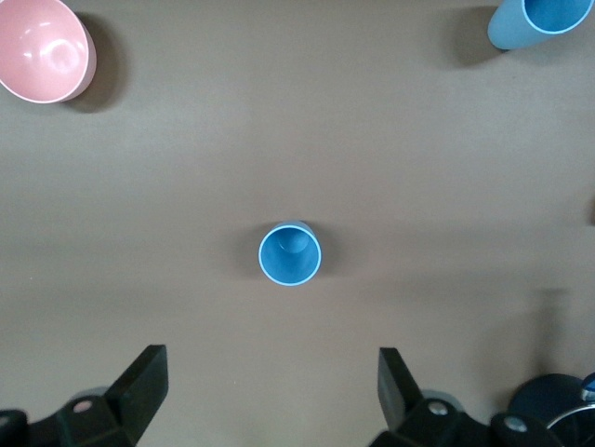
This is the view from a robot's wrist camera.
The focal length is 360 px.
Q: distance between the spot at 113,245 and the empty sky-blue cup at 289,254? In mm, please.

279

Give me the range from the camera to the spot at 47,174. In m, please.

0.546

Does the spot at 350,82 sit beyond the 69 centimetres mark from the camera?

no

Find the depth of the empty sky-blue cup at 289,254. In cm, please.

55.1

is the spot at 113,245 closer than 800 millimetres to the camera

yes

